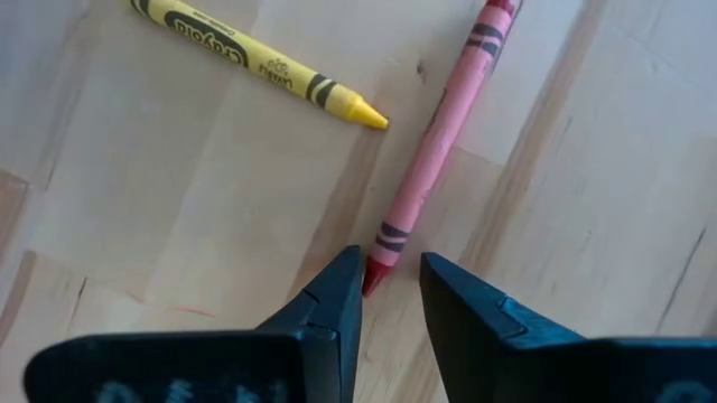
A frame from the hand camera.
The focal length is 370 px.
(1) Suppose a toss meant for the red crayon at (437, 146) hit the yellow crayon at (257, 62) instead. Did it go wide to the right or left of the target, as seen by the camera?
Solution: left
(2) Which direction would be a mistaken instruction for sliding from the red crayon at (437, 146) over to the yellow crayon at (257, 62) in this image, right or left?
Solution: right
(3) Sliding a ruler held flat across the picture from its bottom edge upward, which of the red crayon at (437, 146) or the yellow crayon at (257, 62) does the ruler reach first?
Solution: the red crayon
